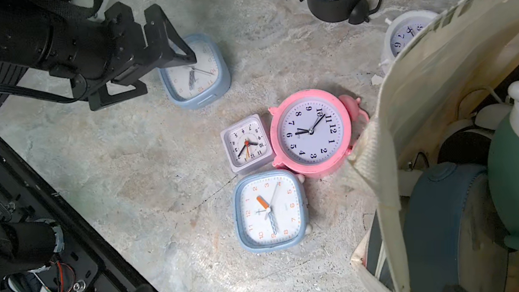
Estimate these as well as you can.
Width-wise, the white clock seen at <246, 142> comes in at 2.4 inches.
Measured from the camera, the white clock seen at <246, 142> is 15.6 inches away.
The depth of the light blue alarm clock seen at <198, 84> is 16.8 inches.
